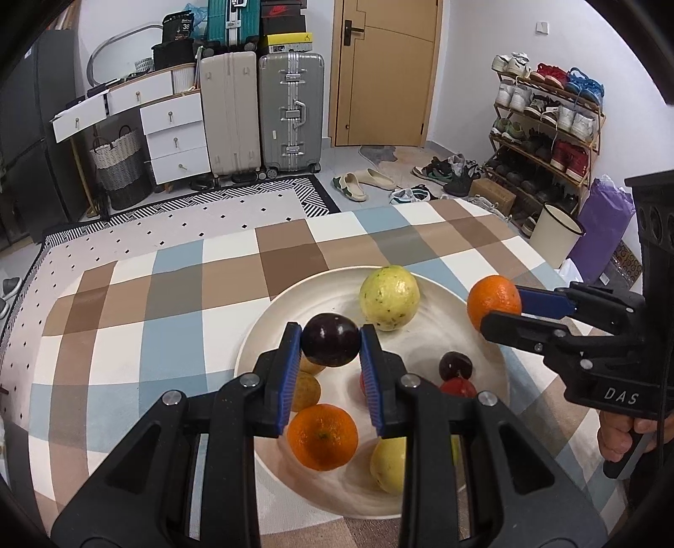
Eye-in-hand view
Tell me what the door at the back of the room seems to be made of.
Wood
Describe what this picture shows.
A black gripper holds a dark round fruit above a plate of fruit on a checkered tablecloth, while a second gripper holds an orange fruit at the right, with suitcases, a door and a shoe rack in the background.
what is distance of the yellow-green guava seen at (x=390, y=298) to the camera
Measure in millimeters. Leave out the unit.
213
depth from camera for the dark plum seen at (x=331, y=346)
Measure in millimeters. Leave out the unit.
122
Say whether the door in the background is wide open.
No, it's closed.
